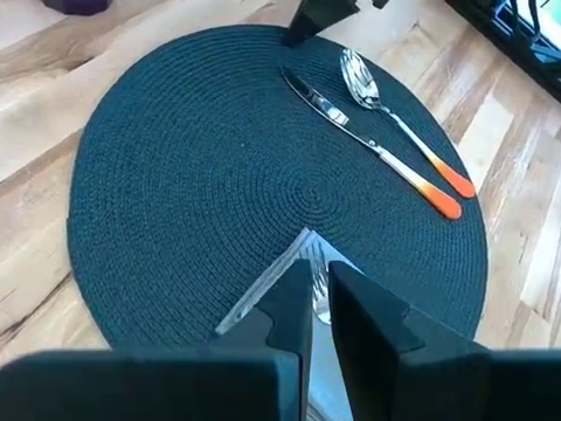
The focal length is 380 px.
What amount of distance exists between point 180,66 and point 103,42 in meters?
0.068

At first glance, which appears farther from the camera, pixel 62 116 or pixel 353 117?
pixel 353 117

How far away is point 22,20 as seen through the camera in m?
0.321

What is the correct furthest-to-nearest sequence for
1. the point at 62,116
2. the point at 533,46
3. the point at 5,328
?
the point at 533,46
the point at 62,116
the point at 5,328

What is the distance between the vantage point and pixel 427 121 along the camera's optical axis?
436mm

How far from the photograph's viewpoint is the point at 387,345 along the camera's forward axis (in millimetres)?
61

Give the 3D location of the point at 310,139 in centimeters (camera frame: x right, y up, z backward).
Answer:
(3.0, 6.9, -37.1)

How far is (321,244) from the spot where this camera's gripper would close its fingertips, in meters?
0.217

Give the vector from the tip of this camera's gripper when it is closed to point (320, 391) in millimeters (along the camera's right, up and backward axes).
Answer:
(17, -112, -164)

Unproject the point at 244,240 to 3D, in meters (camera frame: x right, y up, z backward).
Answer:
(-0.028, -0.024, -0.307)

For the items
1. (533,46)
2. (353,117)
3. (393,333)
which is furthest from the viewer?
(533,46)

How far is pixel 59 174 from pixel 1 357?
0.126 m

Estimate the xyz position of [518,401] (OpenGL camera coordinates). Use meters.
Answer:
(0.023, -0.018, -0.035)

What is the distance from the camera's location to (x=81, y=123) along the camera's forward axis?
0.993ft

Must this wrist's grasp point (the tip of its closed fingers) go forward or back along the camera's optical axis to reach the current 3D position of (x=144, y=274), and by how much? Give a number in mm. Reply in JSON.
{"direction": "forward", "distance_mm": 163}

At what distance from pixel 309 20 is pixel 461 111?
0.226 m

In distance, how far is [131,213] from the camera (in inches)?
11.25

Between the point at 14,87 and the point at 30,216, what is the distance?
0.362 ft

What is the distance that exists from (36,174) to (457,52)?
520 mm

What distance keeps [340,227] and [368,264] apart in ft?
0.137

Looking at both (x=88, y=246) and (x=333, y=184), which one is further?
(x=333, y=184)

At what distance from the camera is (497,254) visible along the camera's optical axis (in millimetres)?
400

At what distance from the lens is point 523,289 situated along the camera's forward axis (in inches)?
15.52

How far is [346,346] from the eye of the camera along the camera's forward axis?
0.084 m

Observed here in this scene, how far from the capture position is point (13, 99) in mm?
292

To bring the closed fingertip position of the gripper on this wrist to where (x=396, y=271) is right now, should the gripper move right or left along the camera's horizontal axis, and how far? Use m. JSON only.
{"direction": "right", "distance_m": 0.094}

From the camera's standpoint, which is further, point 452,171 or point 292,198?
point 452,171
